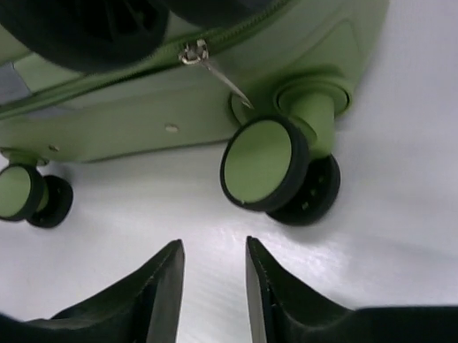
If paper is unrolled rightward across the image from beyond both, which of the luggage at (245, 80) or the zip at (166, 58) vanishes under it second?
The luggage.
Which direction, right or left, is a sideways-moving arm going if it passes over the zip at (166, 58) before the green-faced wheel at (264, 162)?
Right.
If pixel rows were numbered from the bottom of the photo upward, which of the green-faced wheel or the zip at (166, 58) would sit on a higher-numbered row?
The zip.
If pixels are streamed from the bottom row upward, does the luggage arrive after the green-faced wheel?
Yes.
